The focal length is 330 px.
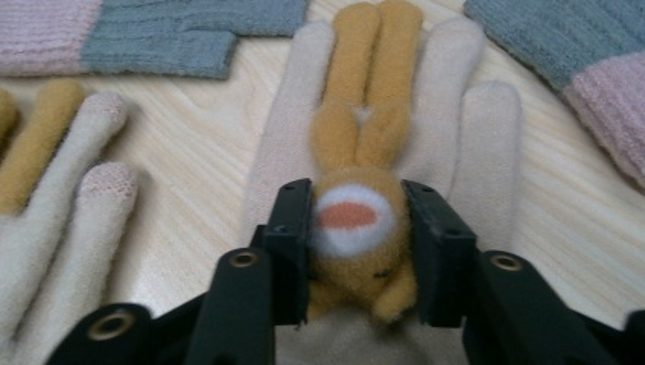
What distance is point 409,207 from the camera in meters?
0.09

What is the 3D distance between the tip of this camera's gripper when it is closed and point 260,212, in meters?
0.03

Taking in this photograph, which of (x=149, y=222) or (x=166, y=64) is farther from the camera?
(x=166, y=64)

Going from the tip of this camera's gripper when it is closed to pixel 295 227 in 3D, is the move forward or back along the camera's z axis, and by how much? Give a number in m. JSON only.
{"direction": "back", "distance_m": 0.042}

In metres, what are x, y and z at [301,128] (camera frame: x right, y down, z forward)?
(-0.008, -0.021, 0.127)

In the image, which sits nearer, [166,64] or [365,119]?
[365,119]

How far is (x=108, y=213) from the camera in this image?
0.11m

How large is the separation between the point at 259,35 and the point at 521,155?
12.7 centimetres

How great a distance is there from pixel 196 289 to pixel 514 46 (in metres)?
0.16

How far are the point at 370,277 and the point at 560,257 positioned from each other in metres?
0.07

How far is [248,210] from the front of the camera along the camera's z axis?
119 mm

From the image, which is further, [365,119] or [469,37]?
[469,37]

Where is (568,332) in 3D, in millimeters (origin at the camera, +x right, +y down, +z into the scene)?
(37, 23, 49)

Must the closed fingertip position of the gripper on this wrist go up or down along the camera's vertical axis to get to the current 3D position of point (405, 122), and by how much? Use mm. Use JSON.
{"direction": "up", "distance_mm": 25}

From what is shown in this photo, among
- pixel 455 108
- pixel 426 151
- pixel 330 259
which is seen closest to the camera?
pixel 330 259

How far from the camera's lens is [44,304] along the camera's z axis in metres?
0.10

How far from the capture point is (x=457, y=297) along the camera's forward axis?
0.07 m

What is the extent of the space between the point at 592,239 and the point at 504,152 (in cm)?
4.0

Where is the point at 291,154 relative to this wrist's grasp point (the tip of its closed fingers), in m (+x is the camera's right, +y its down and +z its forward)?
(-0.020, -0.017, 0.012)

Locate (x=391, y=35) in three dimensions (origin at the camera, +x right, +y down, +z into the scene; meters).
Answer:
(0.030, -0.063, 0.141)

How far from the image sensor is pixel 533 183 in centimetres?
12.0

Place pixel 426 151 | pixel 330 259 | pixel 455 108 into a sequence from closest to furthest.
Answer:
pixel 330 259 < pixel 426 151 < pixel 455 108

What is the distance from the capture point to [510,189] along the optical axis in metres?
0.12

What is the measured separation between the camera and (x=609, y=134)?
4.56 inches

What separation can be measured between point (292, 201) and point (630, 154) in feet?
0.38

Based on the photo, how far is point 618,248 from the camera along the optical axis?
0.11 metres

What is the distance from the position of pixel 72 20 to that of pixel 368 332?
0.587 feet
